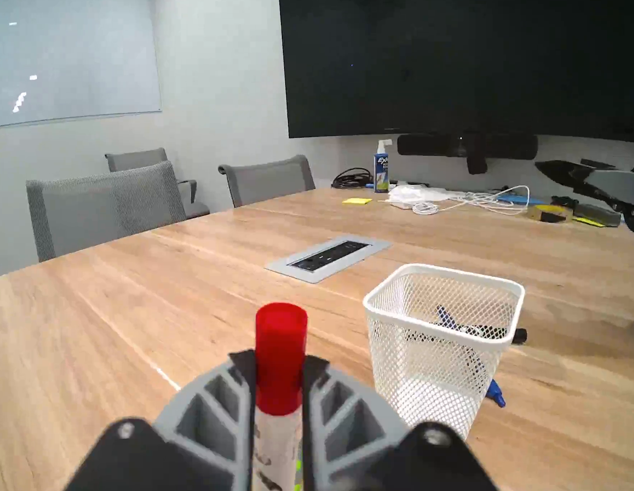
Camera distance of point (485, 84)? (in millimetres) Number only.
1082
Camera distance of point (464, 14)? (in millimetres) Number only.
1051
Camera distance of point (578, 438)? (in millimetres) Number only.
243
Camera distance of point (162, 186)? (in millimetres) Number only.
1080
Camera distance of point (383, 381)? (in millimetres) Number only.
253
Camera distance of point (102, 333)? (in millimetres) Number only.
409
